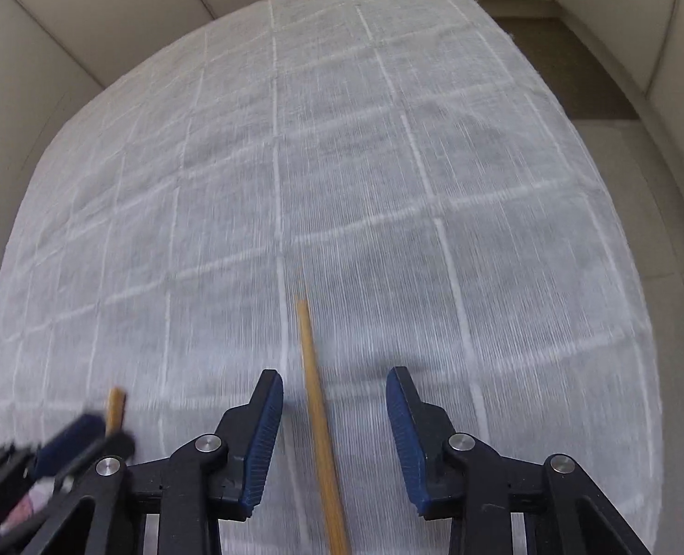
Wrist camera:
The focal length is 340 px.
From the viewpoint of this photo, pixel (x=199, y=479) is 2.0 inches away.
The scene depth at pixel (x=584, y=257) is 4.3 inches.
Of the pair pixel (x=191, y=204) and pixel (x=397, y=288), the one farther out is pixel (x=191, y=204).
From the lens, pixel (x=302, y=391) is about 4.8 inches away.
Pixel (x=559, y=442) has a depth from the camera of 3.5 inches.
